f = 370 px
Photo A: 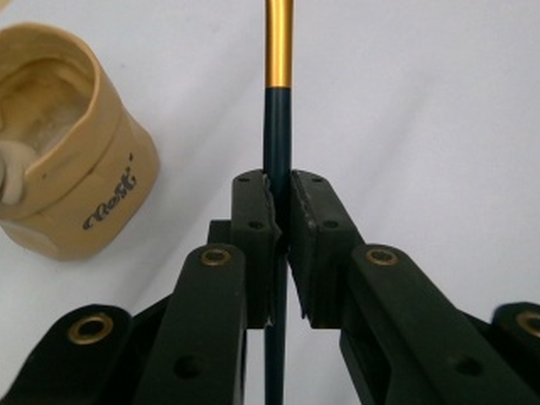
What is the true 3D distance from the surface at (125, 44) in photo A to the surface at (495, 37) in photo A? about 22.6 cm
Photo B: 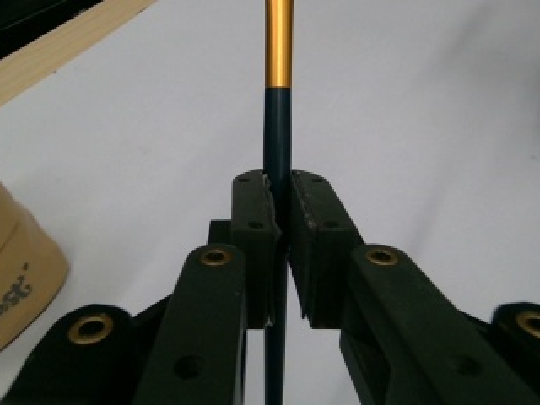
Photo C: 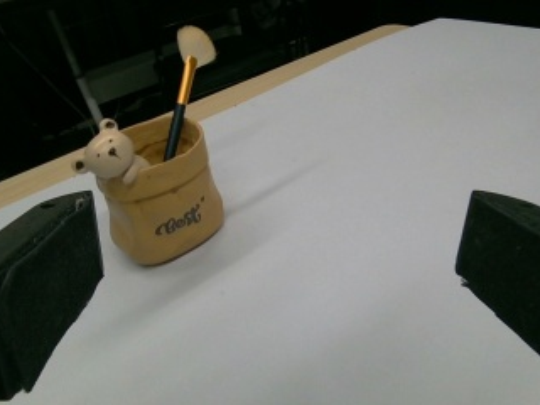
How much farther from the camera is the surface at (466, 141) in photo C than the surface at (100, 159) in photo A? 18.6 cm
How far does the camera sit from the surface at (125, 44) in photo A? about 22.7 cm
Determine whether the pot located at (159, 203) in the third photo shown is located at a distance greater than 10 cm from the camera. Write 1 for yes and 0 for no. 1
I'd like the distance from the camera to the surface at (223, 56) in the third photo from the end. about 22.2 cm
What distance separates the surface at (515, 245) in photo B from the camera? about 21.9 cm
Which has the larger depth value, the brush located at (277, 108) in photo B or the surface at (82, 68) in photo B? the surface at (82, 68) in photo B
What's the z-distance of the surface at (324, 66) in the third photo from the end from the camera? about 21.8 cm
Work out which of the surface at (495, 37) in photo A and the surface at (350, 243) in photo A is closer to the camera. the surface at (350, 243) in photo A
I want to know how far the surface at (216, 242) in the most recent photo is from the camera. about 25.9 cm
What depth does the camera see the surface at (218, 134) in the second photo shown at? about 27.2 cm
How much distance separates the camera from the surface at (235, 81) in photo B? about 30.9 cm
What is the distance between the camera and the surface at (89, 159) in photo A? about 13.5 cm
